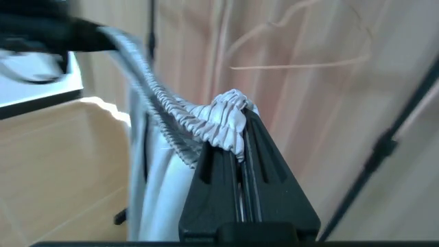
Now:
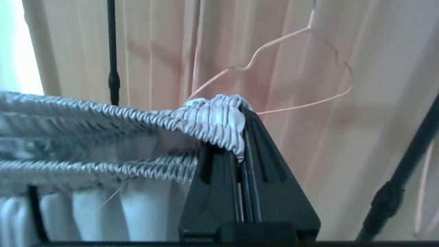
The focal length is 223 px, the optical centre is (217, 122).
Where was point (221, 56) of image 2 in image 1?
[249, 21]
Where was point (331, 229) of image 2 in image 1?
[338, 187]
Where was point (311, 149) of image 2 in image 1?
[326, 113]
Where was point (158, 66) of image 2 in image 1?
[187, 30]
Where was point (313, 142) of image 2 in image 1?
[329, 106]
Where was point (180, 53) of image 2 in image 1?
[209, 18]
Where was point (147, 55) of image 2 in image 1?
[178, 19]
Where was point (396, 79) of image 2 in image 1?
[416, 47]
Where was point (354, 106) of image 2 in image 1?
[372, 72]
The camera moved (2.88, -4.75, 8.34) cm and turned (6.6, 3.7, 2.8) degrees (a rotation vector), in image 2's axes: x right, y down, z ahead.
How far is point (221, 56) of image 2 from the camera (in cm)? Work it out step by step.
Same point in image 1: (249, 21)
Lens distortion: small
Corrected for the turn = (249, 21) rotated by (-6.6, -3.7, -2.8) degrees = (229, 50)
Disparity in x = 229 − 221 = 8 px, too small to triangulate
Depth ≈ 71.5 cm
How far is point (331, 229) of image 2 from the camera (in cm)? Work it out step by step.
Same point in image 1: (338, 187)
Lens distortion: small
Corrected for the turn = (338, 187) rotated by (-6.6, -3.7, -2.8) degrees = (328, 207)
Disparity in y = 207 − 229 = -22 px
Pixels from centre = 207 − 122 = 85 px
Depth = (focal length × move down − pixels from centre × move ahead) ÷ disparity = (223 × (-4.75) − 85 × 8.34) ÷ (-22) = (-1059.25 − 708.9) ÷ (-22) = -1768.15 ÷ (-22) = 80.4 cm
